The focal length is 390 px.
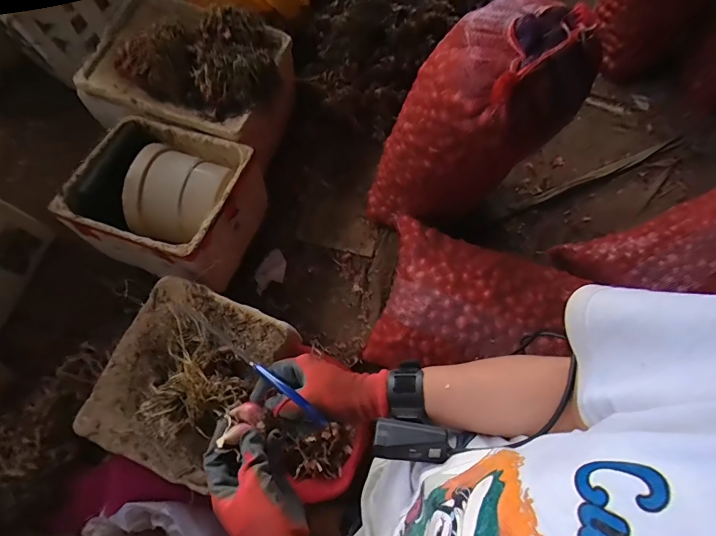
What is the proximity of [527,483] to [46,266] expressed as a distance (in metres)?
1.724

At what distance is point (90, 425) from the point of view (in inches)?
38.25

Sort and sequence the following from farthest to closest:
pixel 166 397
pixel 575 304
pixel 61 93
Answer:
pixel 61 93 > pixel 166 397 > pixel 575 304

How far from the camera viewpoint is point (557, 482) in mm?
219

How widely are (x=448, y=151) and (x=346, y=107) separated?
2.617ft

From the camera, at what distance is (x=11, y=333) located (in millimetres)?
1365

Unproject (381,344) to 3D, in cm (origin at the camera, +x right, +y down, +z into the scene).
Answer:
(7.4, 25.0, 127.3)

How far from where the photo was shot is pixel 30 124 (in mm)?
1680

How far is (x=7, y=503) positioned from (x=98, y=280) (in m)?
0.719

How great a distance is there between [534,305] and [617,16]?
1.732m

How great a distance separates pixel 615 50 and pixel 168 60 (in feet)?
7.381

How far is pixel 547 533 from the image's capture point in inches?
7.98

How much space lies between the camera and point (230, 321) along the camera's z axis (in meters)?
1.069

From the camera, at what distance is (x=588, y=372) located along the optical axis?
0.318m

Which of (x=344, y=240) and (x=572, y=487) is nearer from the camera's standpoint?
(x=572, y=487)

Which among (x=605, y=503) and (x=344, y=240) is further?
(x=344, y=240)

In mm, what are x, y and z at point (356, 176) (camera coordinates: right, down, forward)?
(-7, -387, 1683)

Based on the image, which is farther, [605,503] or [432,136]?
[432,136]

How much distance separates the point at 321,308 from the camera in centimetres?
145.9

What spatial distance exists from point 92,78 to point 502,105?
4.215 ft

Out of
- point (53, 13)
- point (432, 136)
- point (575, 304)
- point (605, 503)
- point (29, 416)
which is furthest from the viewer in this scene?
point (53, 13)

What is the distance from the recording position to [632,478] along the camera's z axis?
19.2cm

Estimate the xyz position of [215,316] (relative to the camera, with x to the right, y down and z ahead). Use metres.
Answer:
(-0.394, 0.136, 1.072)
